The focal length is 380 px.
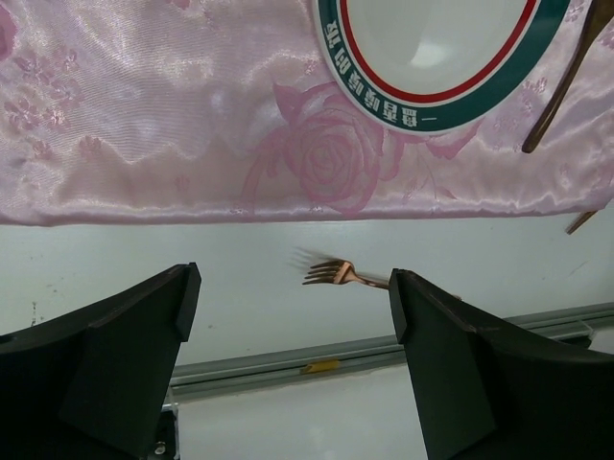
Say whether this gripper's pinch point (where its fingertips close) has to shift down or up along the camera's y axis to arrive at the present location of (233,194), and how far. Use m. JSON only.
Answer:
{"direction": "up", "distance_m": 0.047}

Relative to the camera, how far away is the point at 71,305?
0.960ft

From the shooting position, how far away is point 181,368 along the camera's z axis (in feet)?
1.192

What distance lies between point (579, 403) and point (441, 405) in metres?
0.052

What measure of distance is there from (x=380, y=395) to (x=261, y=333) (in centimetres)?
20.2

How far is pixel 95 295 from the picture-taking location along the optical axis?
0.295 meters

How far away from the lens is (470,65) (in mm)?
292

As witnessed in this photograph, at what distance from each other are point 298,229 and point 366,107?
0.113 metres

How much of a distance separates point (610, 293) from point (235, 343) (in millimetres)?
542

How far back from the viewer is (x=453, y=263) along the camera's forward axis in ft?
1.333

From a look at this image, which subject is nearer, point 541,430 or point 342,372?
point 541,430

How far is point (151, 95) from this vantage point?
0.781 ft

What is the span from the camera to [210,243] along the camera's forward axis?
305mm

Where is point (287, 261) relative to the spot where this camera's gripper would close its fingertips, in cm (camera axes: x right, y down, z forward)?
(-1.2, 0.8, 18.8)

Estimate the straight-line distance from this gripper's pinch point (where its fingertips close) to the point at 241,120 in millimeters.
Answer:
153

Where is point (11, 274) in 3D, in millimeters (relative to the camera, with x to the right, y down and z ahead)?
(-211, 29, 266)

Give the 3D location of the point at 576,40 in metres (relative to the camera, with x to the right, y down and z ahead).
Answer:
(0.225, -0.162, 0.312)

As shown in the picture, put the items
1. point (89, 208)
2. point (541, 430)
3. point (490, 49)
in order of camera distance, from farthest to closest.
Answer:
point (490, 49), point (89, 208), point (541, 430)

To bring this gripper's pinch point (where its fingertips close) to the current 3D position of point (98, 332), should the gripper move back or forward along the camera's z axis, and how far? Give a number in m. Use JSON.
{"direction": "back", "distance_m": 0.064}

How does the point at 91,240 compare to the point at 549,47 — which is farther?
the point at 549,47

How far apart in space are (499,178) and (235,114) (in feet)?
0.839

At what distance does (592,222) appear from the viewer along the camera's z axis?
0.448 metres

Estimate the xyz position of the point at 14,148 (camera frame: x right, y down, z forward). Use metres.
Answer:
(-0.178, -0.052, 0.227)

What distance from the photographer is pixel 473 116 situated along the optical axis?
310 mm

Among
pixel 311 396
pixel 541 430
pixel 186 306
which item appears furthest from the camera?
pixel 311 396

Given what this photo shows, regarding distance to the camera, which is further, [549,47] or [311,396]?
[311,396]

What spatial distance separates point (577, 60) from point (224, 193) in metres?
0.322
